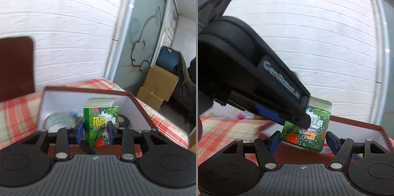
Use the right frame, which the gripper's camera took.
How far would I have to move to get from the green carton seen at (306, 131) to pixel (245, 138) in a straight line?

11.3 inches

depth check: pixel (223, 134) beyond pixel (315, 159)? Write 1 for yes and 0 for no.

1

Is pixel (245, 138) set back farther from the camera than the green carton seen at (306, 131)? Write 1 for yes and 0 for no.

1

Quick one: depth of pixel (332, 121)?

11.9 inches

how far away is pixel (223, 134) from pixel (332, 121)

14.7 inches

